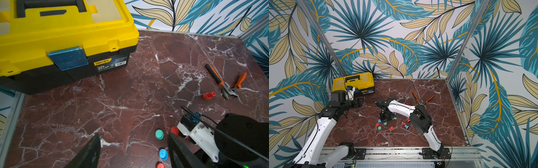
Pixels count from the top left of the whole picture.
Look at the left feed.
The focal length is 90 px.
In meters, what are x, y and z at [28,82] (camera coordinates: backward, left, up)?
(-0.230, 0.258, 0.003)

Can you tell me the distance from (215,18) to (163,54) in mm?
391

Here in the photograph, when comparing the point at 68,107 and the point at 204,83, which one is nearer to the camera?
the point at 68,107

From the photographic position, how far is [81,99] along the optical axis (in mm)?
313

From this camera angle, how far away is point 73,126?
0.281 meters

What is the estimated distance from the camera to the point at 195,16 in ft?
1.668

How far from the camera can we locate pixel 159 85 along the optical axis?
0.387 m

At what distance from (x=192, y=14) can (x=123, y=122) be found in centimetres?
60.7

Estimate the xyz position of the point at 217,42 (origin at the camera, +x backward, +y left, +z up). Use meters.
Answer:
(-0.572, -0.508, 0.234)

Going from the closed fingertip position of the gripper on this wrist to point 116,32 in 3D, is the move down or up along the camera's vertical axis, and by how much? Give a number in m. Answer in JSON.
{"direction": "up", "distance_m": 0.164}

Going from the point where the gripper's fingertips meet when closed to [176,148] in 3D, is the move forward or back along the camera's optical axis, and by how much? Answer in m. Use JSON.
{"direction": "back", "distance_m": 0.020}

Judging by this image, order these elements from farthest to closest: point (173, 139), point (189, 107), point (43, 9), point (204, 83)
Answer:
1. point (204, 83)
2. point (189, 107)
3. point (43, 9)
4. point (173, 139)

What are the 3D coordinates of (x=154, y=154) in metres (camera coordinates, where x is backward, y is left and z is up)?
(-0.291, -0.061, -0.206)

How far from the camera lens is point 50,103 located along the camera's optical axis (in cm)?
29.3

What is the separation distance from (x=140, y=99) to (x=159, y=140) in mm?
139

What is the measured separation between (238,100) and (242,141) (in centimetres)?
46.1

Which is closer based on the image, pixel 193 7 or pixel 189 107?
pixel 189 107

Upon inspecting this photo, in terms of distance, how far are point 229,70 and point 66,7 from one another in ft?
2.366

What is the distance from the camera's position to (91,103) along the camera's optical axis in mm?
313

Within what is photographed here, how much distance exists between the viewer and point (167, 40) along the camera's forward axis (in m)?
0.496

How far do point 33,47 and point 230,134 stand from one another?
0.354m

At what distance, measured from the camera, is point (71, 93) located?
0.315m

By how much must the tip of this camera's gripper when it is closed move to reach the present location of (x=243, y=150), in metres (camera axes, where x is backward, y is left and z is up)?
(-0.021, -0.135, -0.028)

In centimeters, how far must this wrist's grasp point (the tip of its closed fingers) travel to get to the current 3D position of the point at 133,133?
23.0

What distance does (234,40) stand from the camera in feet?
2.020

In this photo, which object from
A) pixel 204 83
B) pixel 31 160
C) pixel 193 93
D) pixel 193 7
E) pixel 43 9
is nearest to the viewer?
pixel 43 9

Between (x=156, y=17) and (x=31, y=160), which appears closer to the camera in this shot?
(x=31, y=160)
